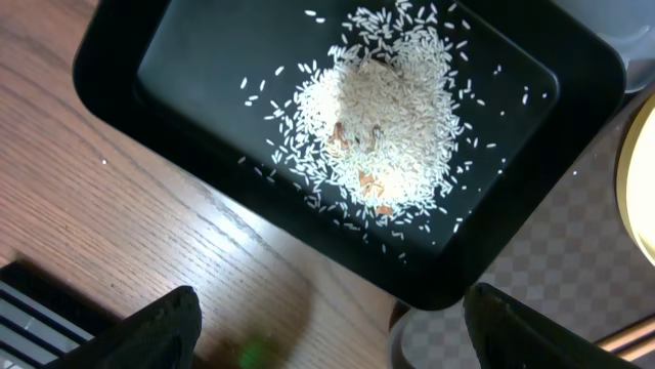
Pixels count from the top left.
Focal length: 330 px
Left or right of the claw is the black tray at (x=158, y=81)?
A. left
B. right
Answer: A.
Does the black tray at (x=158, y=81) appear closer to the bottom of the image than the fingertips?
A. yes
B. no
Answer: B.
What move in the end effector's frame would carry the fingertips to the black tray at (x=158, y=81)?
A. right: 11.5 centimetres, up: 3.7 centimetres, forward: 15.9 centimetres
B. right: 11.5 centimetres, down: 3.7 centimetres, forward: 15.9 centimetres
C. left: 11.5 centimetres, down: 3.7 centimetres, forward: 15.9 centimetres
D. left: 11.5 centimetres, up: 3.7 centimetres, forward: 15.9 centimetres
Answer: D.
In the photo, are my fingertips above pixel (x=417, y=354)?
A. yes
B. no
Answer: A.
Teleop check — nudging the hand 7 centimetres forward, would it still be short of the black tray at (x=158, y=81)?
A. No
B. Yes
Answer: B.
